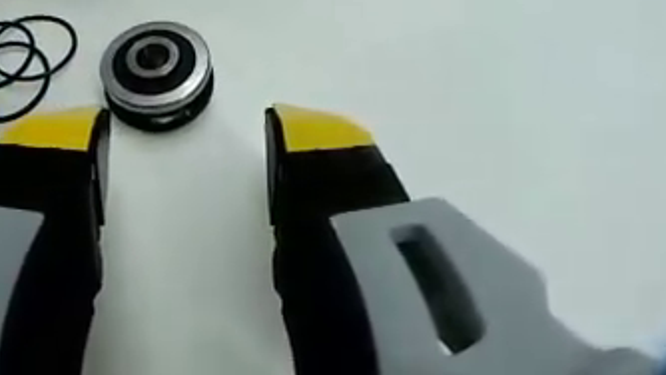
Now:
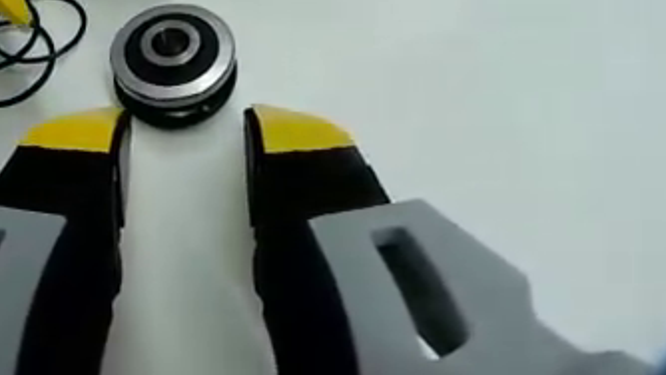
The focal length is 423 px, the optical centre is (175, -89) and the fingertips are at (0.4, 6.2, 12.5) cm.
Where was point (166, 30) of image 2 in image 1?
[148, 46]
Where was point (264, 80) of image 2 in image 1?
[239, 86]
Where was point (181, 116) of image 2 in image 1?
[165, 121]
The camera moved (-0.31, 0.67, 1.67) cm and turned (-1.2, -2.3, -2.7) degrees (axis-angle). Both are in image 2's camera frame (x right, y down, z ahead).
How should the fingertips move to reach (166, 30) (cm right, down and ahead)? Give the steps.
Same point in image 1: (148, 46)
Lens distortion: small
Corrected for the turn = (148, 46) rotated by (1.2, 2.3, 2.7) degrees = (159, 35)
Parallax in x = 159 − 166 = -7 px, too small to triangulate
Estimated depth ≈ 13.9 cm
Right of the camera = (x − centre x) × depth ÷ focal length = (166 − 175) × 13.9 ÷ 423 = -0.3 cm
Down from the camera = (y − centre y) × depth ÷ focal length = (30 − (-89)) × 13.9 ÷ 423 = 3.9 cm
From the fingertips = (right, down, depth) − fingertips = (-0.3, 3.9, 13.9) − (0.4, 6.2, 12.5) = (-0.7, -2.3, 1.4) cm
Would the fingertips close on that exact spot? no
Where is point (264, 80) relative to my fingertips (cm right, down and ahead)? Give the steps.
Same point in image 1: (239, 86)
Lens distortion: too large to triangulate
Estimated depth ≈ 13.8 cm
Right of the camera ≈ 3.1 cm
Down from the camera ≈ 5.9 cm
From the fingertips = (right, down, depth) − fingertips = (3.1, 5.9, 13.8) − (0.4, 6.2, 12.5) = (2.7, -0.3, 1.3) cm
Would the fingertips close on that exact spot? maybe
